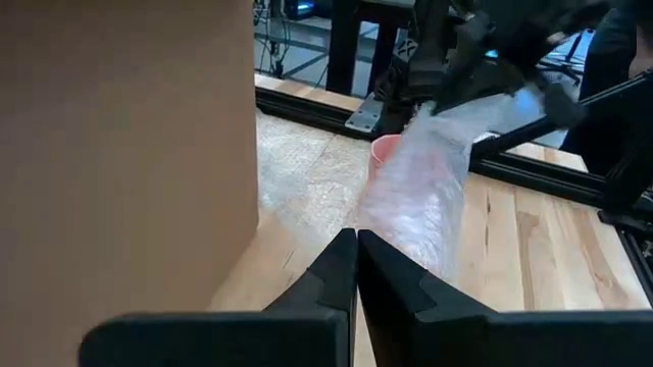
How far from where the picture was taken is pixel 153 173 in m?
0.20

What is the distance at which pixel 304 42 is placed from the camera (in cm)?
309.2

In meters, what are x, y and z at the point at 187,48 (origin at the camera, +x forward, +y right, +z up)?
(0.202, -0.087, 0.085)

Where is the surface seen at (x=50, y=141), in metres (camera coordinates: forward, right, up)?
(0.135, -0.115, 0.019)

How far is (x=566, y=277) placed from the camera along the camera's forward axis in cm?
39.9

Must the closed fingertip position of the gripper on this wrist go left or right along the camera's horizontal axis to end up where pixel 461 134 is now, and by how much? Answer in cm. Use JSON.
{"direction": "right", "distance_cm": 12.1}

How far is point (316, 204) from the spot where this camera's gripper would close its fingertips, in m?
0.35

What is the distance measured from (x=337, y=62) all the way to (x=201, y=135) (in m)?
0.74

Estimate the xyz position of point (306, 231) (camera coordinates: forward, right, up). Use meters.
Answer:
(0.414, -0.028, -0.056)

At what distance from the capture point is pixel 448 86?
327 mm

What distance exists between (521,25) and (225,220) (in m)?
0.30

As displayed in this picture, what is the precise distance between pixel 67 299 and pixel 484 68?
0.35 metres

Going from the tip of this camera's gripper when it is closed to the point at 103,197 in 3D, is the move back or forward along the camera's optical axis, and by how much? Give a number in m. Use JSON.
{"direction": "forward", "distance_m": 0.057}

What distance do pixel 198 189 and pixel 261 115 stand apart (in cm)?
42.9

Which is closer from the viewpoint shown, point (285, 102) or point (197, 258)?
point (197, 258)

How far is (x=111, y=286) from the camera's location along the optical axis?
0.19 meters

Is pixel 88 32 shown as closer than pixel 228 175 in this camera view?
Yes

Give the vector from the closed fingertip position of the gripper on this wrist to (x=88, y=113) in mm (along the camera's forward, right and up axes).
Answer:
(38, -119, 52)

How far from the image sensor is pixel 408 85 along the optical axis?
0.50 meters

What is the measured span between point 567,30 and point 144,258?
0.34 metres

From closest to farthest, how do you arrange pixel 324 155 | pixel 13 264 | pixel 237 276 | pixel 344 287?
pixel 344 287
pixel 13 264
pixel 237 276
pixel 324 155

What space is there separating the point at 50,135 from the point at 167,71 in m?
0.07

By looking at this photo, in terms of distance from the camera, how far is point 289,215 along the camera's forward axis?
433 millimetres

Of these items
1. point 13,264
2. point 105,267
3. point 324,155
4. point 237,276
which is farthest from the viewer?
point 324,155

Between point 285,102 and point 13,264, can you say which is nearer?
point 13,264

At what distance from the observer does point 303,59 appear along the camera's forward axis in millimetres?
2955

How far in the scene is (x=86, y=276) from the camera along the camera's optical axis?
0.17 meters
